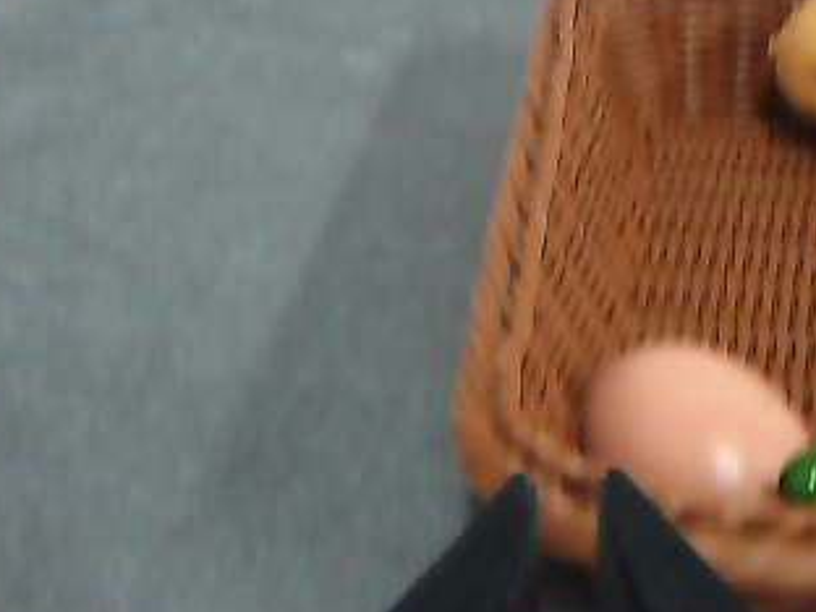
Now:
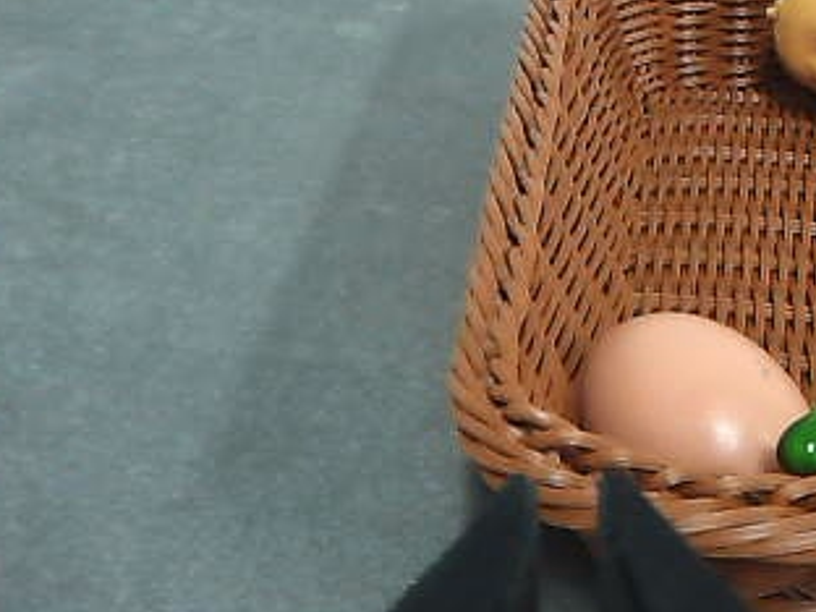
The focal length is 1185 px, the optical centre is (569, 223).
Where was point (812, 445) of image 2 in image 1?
[814, 474]
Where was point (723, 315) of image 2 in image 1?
[725, 343]
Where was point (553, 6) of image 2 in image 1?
[557, 39]
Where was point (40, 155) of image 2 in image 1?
[46, 180]
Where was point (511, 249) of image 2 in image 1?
[514, 278]
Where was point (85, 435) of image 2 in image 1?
[87, 458]
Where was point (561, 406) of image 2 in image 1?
[562, 433]
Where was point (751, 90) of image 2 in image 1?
[753, 123]
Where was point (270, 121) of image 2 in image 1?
[275, 149]
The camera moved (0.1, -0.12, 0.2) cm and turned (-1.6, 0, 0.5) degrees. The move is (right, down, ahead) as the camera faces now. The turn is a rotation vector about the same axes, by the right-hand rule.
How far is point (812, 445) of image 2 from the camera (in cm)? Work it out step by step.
In image 1: (814, 474)
Lens distortion: small
Without the rotation = (814, 474) rotated by (1.6, 0, -0.5) degrees = (815, 437)
Disparity in y = 437 - 445 = -8 px, too small to triangulate
Depth by eye: about 21.2 cm
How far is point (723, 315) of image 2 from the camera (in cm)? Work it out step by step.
In image 1: (725, 343)
Lens distortion: small
Without the rotation = (725, 343) rotated by (1.6, 0, -0.5) degrees = (726, 308)
Disparity in y = 308 - 315 = -7 px, too small to triangulate
Depth by eye: about 32.6 cm
